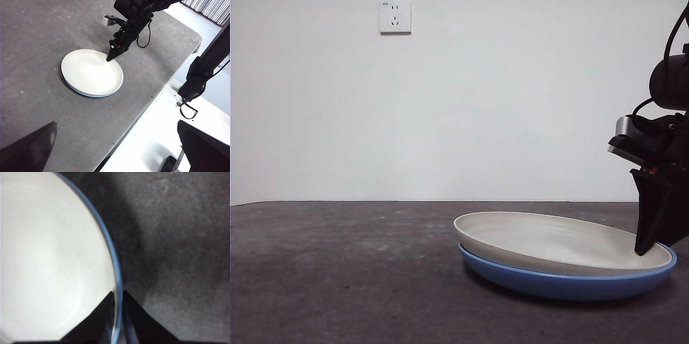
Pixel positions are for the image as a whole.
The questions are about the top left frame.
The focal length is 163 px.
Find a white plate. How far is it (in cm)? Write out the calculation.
Pixel: (91, 71)
Edges: (61, 63), (122, 83)
Size in the image = sqrt((122 - 61)^2 + (83 - 63)^2) = 64 px
Actual size: about 20.5 cm
Depth = focal length * actual size / size in the image = 163 * 20.5 / 64 = 52.2 cm
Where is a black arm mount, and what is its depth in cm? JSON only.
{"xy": [197, 75], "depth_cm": 53.0}
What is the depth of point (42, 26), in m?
0.641
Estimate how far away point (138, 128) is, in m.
0.489
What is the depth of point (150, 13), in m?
0.464
